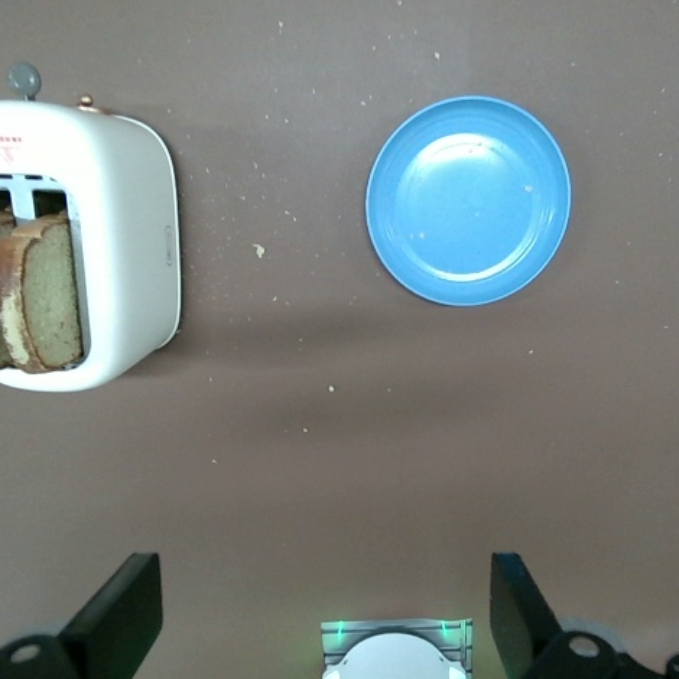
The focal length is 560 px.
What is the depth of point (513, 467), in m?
0.65
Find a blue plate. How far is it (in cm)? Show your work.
Pixel: (468, 187)
Edge pixels: (394, 275), (543, 126)
Size in pixels = √((543 - 394)² + (275 - 126)²) = 211 px
Actual size ≈ 19.7 cm
Depth = focal length × actual size / size in pixels = 560 × 19.7 / 211 = 52.3 cm
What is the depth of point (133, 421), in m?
0.63
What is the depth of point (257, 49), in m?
0.52
